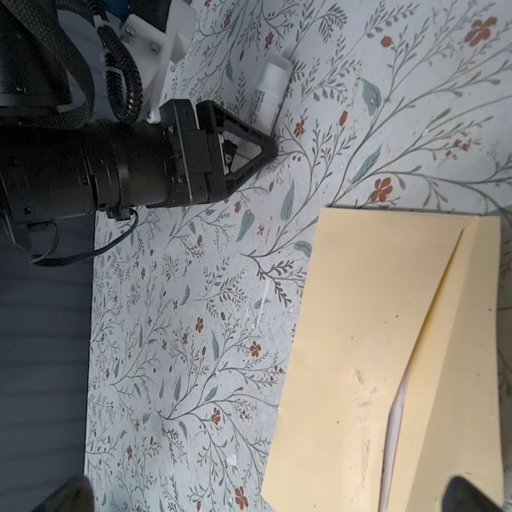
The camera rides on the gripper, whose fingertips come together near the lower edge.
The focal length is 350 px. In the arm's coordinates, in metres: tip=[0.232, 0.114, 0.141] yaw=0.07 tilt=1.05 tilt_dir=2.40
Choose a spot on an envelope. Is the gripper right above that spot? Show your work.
Envelope: at (396, 318)
Going straight down, the gripper lands at: (463, 438)
Error right in the picture ≈ -0.028 m
Error up in the picture ≈ 0.060 m
Picture right, in the arm's axes = (cos(yaw), sin(yaw)) = (cos(0.07), sin(0.07)) = (0.998, 0.070)
Picture up, in the arm's axes = (-sin(yaw), cos(yaw)) = (-0.070, 0.998)
Move = error right × picture right + error up × picture up = -0.028 × (0.998, 0.070) + 0.060 × (-0.070, 0.998) = (-0.032, 0.058) m
Goal = tip + move = (0.232, 0.114) + (-0.032, 0.058) = (0.200, 0.172) m
Length of the move = √((-0.032)² + 0.058²) = 0.066 m
Lined up (within 0.02 m)? 0.066 ≥ 0.02, so no
